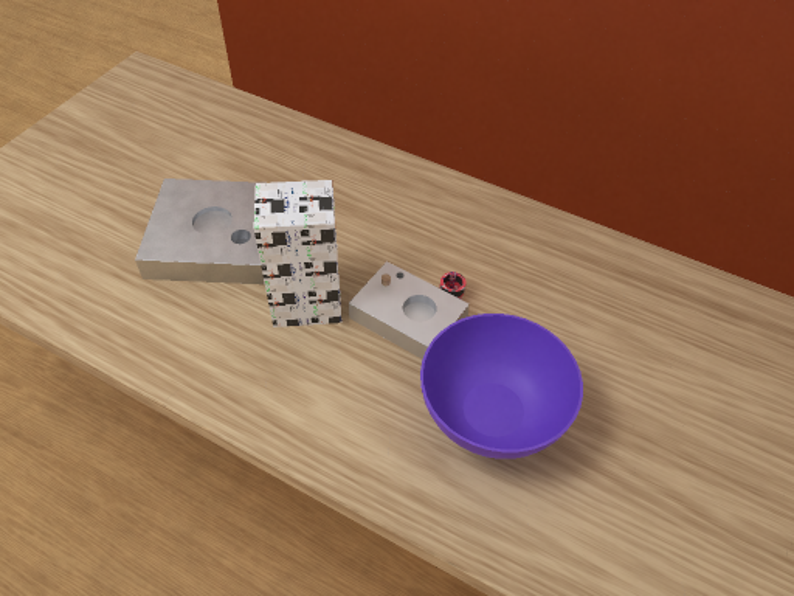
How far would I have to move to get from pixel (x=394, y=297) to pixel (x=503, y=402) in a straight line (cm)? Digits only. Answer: 18.1
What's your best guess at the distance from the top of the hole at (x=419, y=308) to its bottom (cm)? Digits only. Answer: 1.4
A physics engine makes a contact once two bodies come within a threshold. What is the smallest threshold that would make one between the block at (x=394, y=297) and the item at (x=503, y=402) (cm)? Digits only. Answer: 1.5
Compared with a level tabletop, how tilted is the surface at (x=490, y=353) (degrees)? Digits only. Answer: 50
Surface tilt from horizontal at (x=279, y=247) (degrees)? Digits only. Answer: 90
